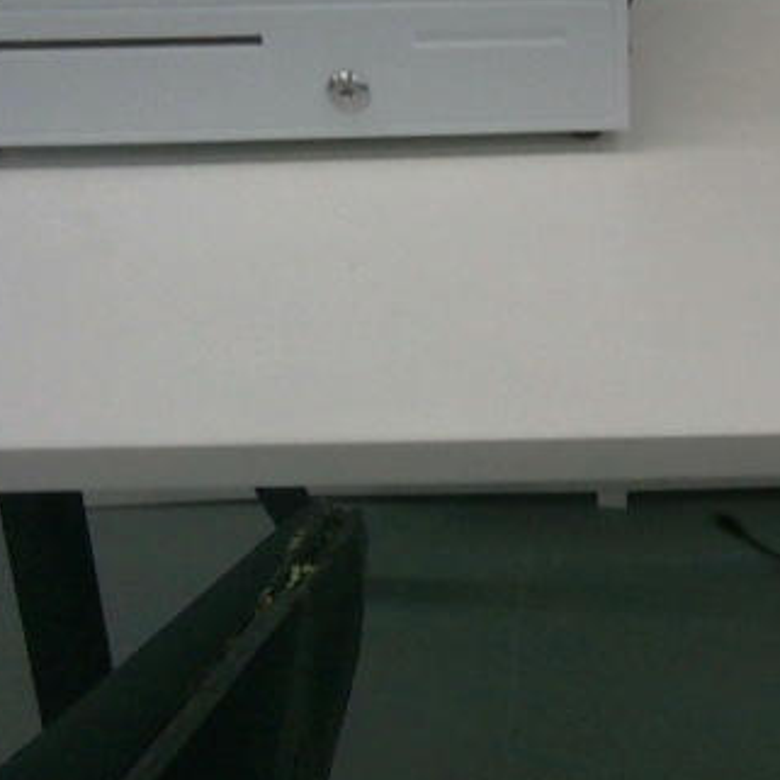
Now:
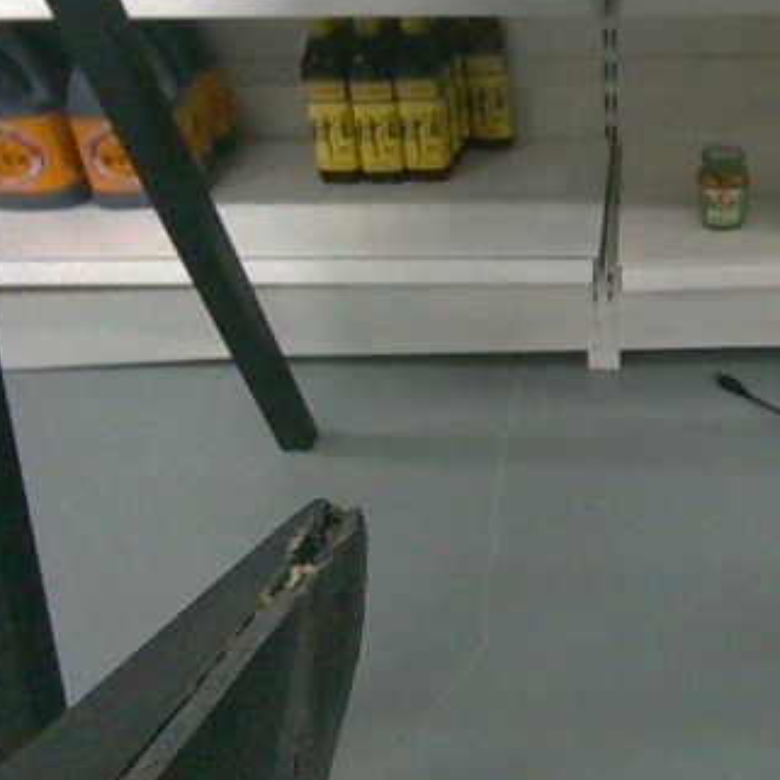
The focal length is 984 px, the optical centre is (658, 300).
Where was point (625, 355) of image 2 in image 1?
[632, 497]
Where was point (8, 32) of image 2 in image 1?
hidden
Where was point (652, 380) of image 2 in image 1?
[656, 520]
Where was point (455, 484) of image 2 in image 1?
[477, 632]
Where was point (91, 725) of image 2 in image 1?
on the gripper
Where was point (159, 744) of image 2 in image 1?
on the gripper
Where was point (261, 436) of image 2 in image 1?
hidden
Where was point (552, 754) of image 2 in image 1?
out of view
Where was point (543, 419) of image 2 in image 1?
[556, 562]
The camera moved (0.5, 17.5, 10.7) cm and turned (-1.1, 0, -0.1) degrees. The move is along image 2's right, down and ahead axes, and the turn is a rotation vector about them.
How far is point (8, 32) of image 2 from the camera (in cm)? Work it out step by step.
Match in image 1: hidden, so can't triangulate
Depth by eye ≈ 120.6 cm
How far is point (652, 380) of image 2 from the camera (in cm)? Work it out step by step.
Match in image 1: (656, 520)
Lens distortion: small
Corrected for the turn = (656, 520) rotated by (1.1, 0, 0.1) degrees = (656, 500)
Parallax in y = 500 − 380 = 120 px
Pixels from centre = 500 − 300 = 200 px
Depth = (focal length × move down − pixels from centre × move ahead) ÷ parallax = (984 × 17.5 − 200 × 10.7) ÷ 120 = (17220 − 2140) ÷ 120 = 15080 ÷ 120 = 125.7 cm
